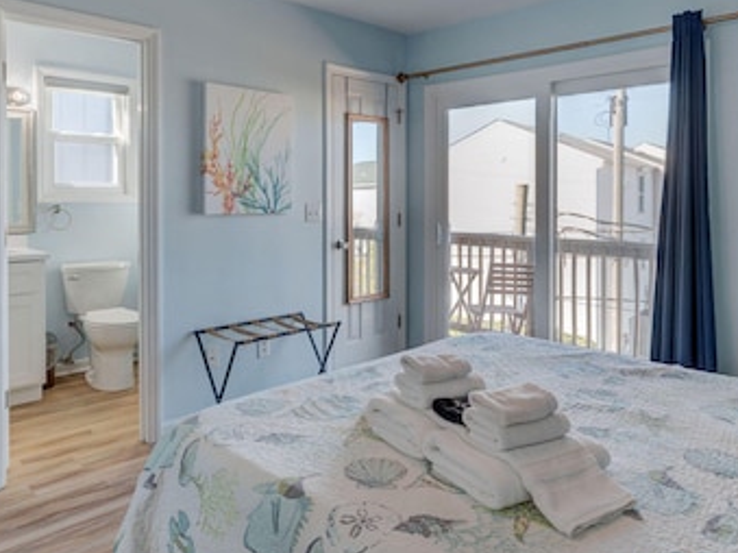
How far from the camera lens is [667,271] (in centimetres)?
302

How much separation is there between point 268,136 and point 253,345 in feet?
4.14

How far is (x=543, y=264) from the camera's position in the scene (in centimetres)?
381

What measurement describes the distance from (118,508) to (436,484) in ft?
6.36

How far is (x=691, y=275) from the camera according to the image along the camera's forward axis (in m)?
2.93

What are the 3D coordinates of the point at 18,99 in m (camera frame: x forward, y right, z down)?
(4.32, -2.40, -1.25)

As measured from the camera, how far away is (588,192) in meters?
3.59

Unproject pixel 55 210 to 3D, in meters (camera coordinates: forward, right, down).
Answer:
(4.58, -2.24, -0.51)

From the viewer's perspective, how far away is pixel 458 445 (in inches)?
55.5

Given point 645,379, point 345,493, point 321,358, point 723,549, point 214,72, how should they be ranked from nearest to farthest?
point 723,549, point 345,493, point 645,379, point 214,72, point 321,358

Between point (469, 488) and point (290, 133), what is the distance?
2.88 metres

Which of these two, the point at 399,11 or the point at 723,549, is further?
the point at 399,11

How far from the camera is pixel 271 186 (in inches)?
147

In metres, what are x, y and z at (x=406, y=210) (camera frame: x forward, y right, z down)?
(4.54, 0.30, -0.52)

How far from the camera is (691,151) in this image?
2.89 m

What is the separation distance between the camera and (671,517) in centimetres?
122

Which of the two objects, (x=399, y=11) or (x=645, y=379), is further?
(x=399, y=11)

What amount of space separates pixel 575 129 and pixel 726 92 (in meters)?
0.92

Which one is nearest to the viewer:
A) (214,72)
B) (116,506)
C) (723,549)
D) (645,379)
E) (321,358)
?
(723,549)

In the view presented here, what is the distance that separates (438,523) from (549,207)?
9.44 ft

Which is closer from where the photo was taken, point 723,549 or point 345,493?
point 723,549

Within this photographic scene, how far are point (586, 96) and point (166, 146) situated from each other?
2.45m

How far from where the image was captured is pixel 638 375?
215cm
